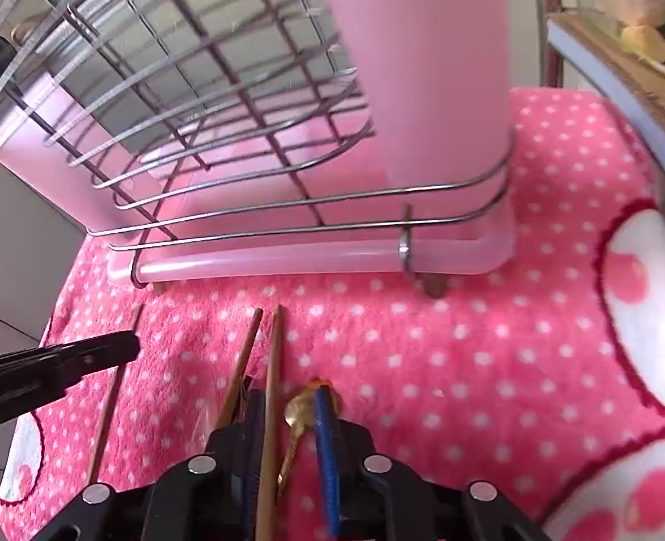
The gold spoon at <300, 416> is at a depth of 150 mm.
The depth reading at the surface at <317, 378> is 164 mm.
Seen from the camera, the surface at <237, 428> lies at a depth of 90 mm.
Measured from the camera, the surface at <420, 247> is 143 mm away.
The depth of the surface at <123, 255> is 216 mm.
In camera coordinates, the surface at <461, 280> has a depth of 169 mm.
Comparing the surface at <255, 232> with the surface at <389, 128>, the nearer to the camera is the surface at <389, 128>.
